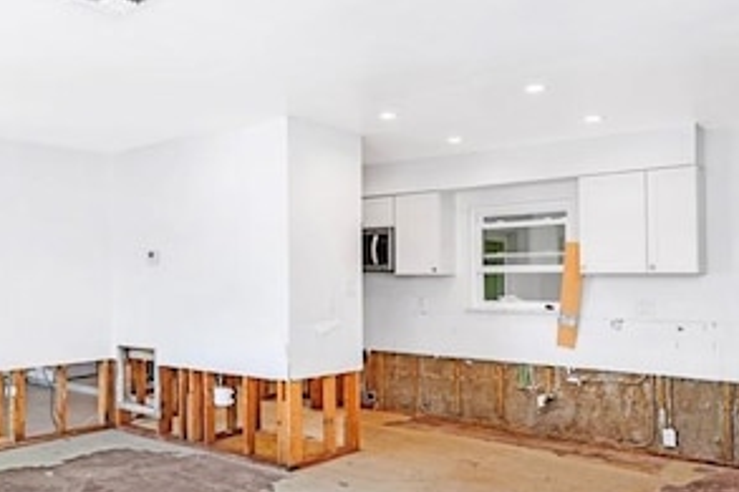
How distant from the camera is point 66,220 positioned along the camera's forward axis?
6.05 m

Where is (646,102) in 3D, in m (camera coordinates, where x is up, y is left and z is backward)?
(0.97, -1.85, -5.28)

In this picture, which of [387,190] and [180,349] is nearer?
[180,349]

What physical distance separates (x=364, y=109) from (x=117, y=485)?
3195 millimetres

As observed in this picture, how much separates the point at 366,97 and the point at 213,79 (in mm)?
1101

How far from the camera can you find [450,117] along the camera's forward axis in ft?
18.1

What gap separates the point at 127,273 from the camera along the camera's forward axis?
6.27 meters

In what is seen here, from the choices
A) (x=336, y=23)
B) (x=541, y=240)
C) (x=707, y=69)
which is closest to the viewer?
(x=336, y=23)

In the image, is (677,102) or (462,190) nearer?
(677,102)

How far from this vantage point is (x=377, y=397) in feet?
25.4

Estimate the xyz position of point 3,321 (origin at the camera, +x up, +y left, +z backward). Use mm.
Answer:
(-642, 3130, -5462)

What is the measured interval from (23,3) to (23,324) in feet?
11.6

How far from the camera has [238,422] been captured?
20.5ft

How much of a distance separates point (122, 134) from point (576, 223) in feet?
13.6

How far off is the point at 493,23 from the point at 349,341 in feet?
9.70

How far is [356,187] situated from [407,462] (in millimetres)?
2282

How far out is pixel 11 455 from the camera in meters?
5.18

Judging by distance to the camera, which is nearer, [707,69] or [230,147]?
[707,69]

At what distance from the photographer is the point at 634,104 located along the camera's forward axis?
210 inches

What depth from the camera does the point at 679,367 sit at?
6.15m

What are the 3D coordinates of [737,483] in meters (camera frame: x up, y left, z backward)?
(-1.71, -2.55, -5.34)

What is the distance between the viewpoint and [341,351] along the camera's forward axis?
5646 mm

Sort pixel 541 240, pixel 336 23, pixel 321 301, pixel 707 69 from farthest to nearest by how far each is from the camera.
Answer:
pixel 541 240, pixel 321 301, pixel 707 69, pixel 336 23
